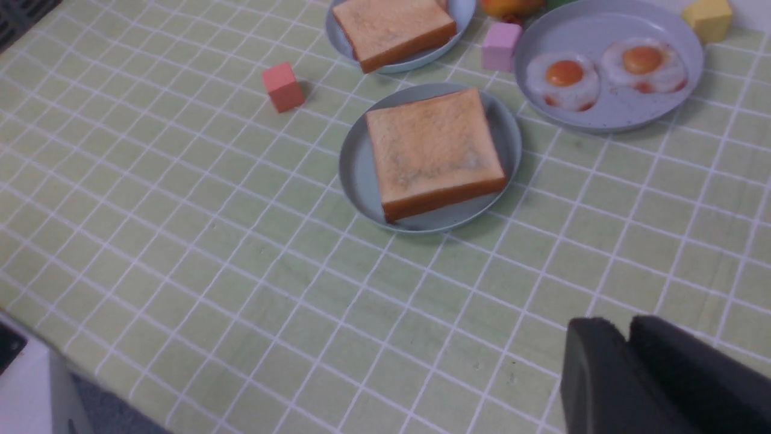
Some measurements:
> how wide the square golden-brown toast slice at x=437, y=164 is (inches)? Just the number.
4.5
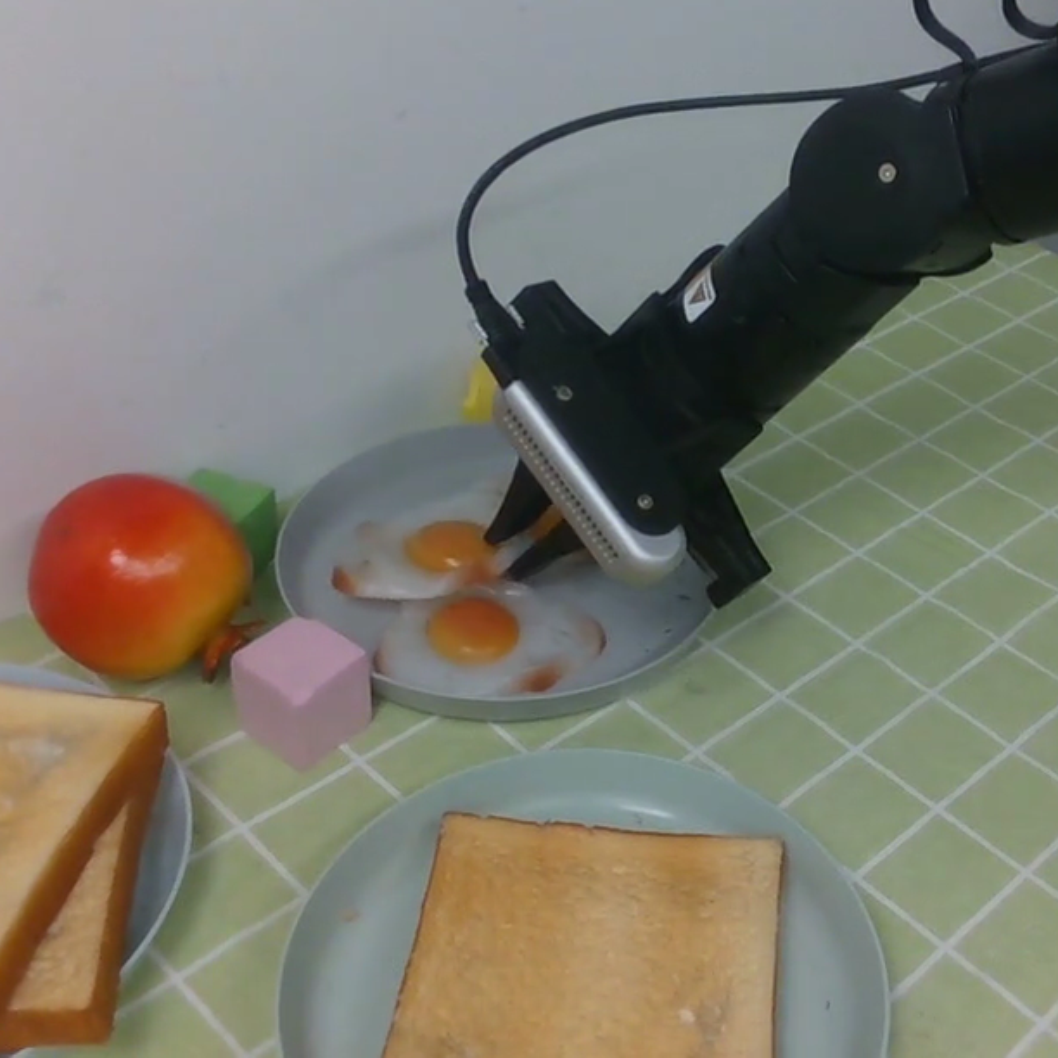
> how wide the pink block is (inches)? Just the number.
2.0
